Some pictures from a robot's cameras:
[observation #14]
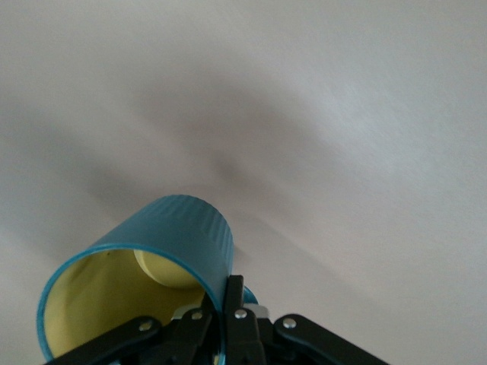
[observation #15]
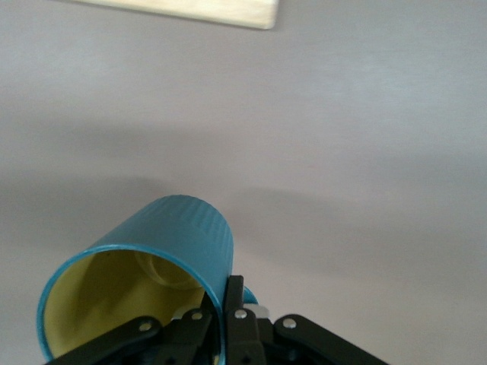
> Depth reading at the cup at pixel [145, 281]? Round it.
The cup at pixel [145, 281] sits about 21 cm away.
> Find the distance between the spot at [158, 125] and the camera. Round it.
About 29 cm from the camera.
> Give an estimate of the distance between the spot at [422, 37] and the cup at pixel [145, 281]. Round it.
Somewhere around 32 cm.
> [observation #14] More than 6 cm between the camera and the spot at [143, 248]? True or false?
True
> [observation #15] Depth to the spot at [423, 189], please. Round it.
Around 30 cm.
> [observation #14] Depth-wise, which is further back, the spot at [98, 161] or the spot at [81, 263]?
The spot at [98, 161] is the more distant one.
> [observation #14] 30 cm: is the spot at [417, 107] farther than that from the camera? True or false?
False
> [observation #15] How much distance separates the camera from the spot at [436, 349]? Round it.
Looks like 35 cm.
